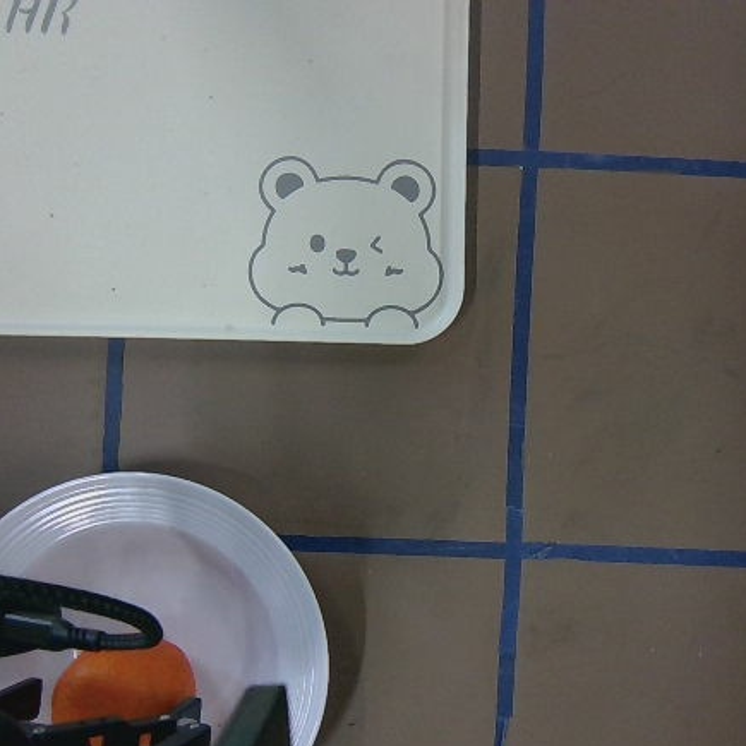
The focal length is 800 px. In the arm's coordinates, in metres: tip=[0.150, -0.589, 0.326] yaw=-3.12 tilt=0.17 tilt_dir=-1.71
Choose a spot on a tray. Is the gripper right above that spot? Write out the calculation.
Tray: pixel (143, 167)
Where the gripper would land: (476, 536)
Gap right in the picture: about -0.196 m
Gap up in the picture: about 0.227 m
Picture right, in the arm's axes = (cos(yaw), sin(yaw)) = (cos(-3.12), sin(-3.12)) = (-1.000, -0.022)
Picture up, in the arm's axes = (-sin(yaw), cos(yaw)) = (0.022, -1.000)
Move = gap right * picture right + gap up * picture up = -0.196 * (-1.000, -0.022) + 0.227 * (0.022, -1.000) = (0.201, -0.223) m
Goal = tip + move = (0.150, -0.589) + (0.201, -0.223) = (0.351, -0.812) m
Length of the move = sqrt(0.201^2 + (-0.223)^2) = 0.300 m
Lined up (within 0.02 m)? 0.300 >= 0.02, so no
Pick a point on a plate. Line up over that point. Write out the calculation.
Plate: pixel (158, 541)
Where the gripper would land: (476, 536)
Gap right in the picture: about -0.186 m
Gap up in the picture: about 0.004 m
Picture right, in the arm's axes = (cos(yaw), sin(yaw)) = (cos(-3.12), sin(-3.12)) = (-1.000, -0.022)
Picture up, in the arm's axes = (-sin(yaw), cos(yaw)) = (0.022, -1.000)
Move = gap right * picture right + gap up * picture up = -0.186 * (-1.000, -0.022) + 0.004 * (0.022, -1.000) = (0.186, 0.000) m
Goal = tip + move = (0.150, -0.589) + (0.186, 0.000) = (0.336, -0.589) m
Length of the move = sqrt(0.186^2 + 0.000^2) = 0.186 m
Already lined up (within 0.02 m)? 0.186 >= 0.02, so no
